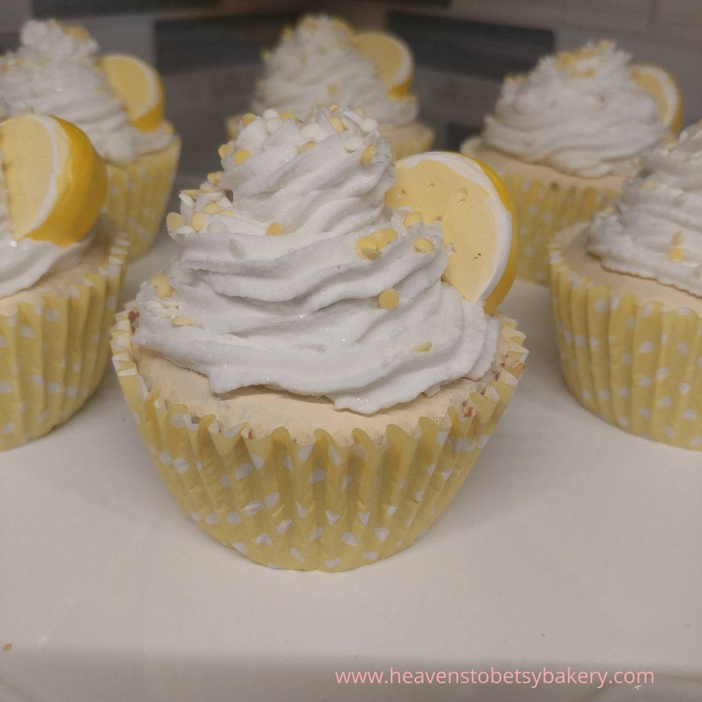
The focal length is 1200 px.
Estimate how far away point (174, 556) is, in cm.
22.3
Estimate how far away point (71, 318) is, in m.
0.243
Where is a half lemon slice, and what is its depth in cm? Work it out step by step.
Pixel: (464, 220)
Edge pixels: (423, 154), (507, 291)
Span in pixels = √((507 - 423)² + (291 - 154)²) = 161 px
Actual span ≈ 2.9 cm
Depth = focal length × actual span / span in pixels = 1200 × 2.9 / 161 = 21.6 cm
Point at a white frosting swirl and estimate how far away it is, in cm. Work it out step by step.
Pixel: (311, 277)
Edge pixels: (182, 210), (489, 367)
Span in pixels = √((489 - 182)² + (367 - 210)²) = 345 px
Actual span ≈ 5.8 cm
Depth = focal length × actual span / span in pixels = 1200 × 5.8 / 345 = 20.2 cm
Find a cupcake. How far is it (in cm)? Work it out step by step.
Pixel: (324, 343)
Edge pixels: (264, 561), (380, 136)
Span in pixels = √((380 - 264)² + (561 - 136)²) = 441 px
Actual span ≈ 7.5 cm
Depth = focal length × actual span / span in pixels = 1200 × 7.5 / 441 = 20.4 cm
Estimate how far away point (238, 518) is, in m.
0.215
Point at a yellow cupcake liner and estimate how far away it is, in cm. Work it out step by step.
Pixel: (317, 475)
Edge pixels: (157, 469), (466, 475)
Span in pixels = √((466 - 157)² + (475 - 469)²) = 309 px
Actual span ≈ 5.4 cm
Depth = focal length × actual span / span in pixels = 1200 × 5.4 / 309 = 21.0 cm
